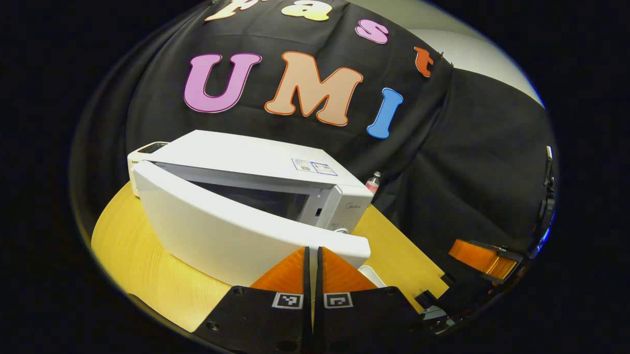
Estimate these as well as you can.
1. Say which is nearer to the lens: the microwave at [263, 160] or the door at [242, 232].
the door
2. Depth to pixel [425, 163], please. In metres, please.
0.774 metres
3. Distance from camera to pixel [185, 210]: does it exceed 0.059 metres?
yes
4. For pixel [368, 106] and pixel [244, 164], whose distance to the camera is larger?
pixel [368, 106]
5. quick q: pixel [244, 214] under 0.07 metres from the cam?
no
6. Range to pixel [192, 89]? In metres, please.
0.427 metres
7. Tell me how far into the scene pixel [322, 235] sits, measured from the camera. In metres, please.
0.145 metres
